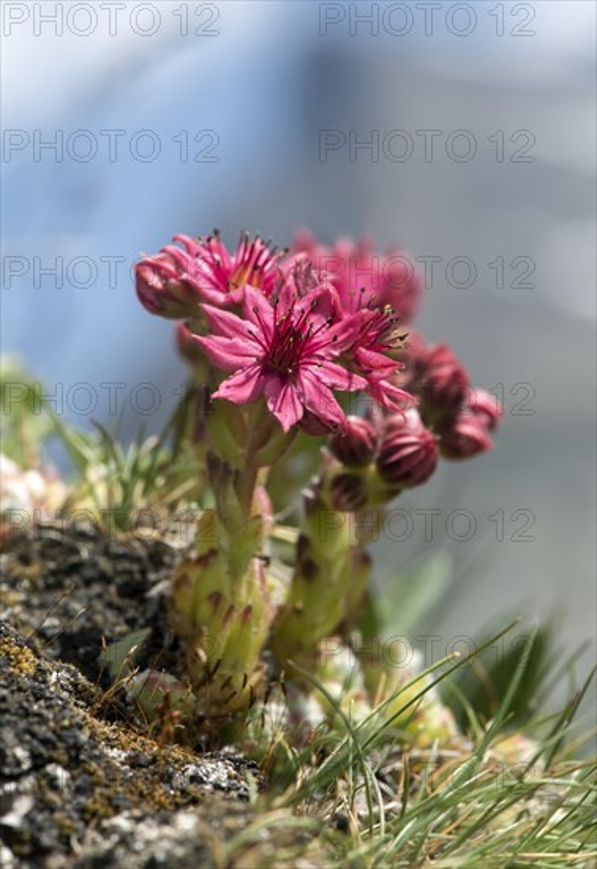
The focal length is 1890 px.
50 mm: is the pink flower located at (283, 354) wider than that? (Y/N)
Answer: N
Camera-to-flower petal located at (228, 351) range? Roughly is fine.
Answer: 239 mm
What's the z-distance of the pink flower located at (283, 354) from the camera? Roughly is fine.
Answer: 240 mm
